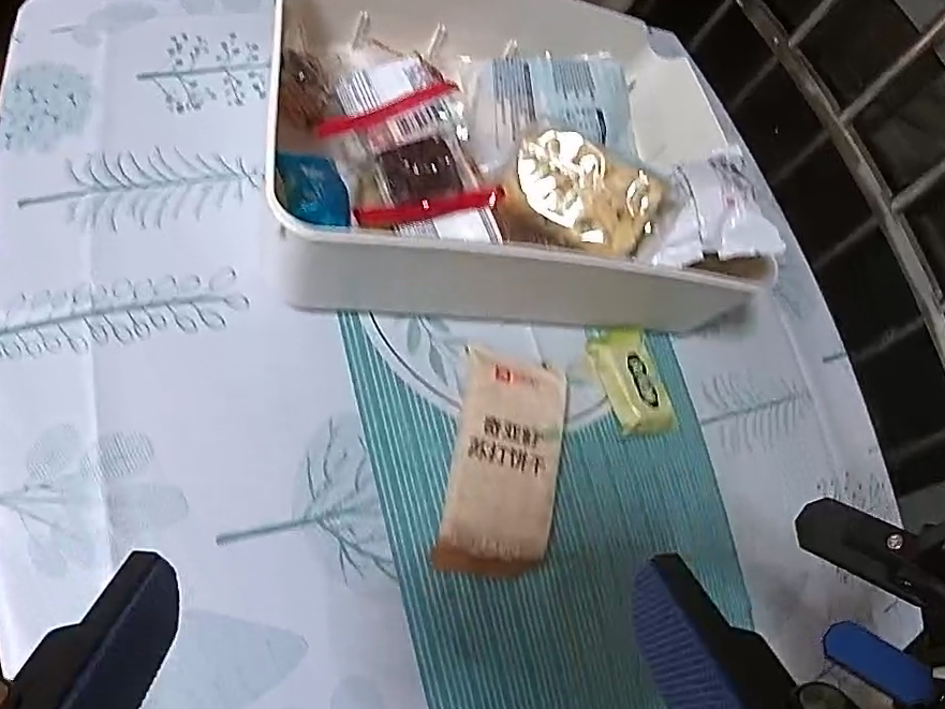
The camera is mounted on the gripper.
A crop window starts centred on the image; to move it farther from the small yellow-green packet near column 633, row 377, should it slide left or right?
left
Were the photo reflected across its vertical midline, where would the white tree-print cloth near column 123, row 262 end up, left or right?
right
Once the photo is flipped left to right, which side of the frame holds the small yellow-green packet near column 633, row 377, right or left?
left
